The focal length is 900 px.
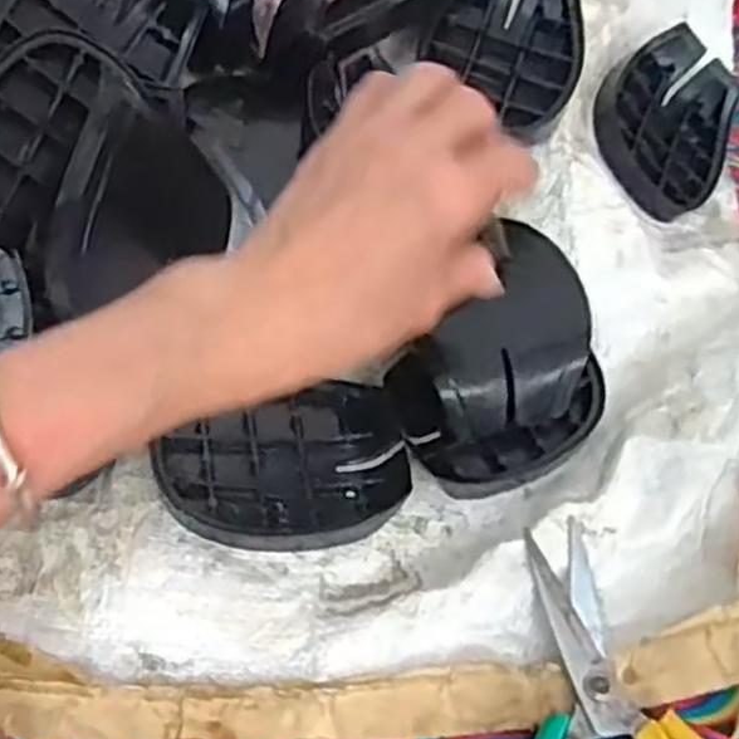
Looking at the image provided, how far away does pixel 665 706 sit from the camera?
15.07 inches

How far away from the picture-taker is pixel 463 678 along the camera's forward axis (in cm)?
38.1

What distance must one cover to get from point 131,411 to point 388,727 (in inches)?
7.37

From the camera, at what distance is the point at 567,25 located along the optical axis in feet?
1.739

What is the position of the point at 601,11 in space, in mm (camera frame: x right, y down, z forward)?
(136, -214, 567)

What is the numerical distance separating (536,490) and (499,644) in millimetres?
79

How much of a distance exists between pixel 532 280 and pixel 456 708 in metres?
0.222

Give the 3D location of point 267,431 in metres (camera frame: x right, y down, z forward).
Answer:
(-0.052, 0.031, 0.440)

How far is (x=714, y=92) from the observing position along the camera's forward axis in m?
0.585

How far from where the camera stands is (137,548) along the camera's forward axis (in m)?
0.396

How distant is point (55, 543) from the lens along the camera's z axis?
0.396 meters

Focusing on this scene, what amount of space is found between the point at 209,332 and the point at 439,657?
188mm

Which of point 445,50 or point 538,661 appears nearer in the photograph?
point 538,661

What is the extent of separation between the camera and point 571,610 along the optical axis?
0.400 metres

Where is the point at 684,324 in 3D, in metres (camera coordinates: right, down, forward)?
(0.164, -0.023, 0.500)

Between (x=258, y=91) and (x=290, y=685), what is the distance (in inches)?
12.01

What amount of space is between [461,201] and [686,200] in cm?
27.7

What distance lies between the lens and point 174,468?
16.48 inches

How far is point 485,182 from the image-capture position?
1.074ft
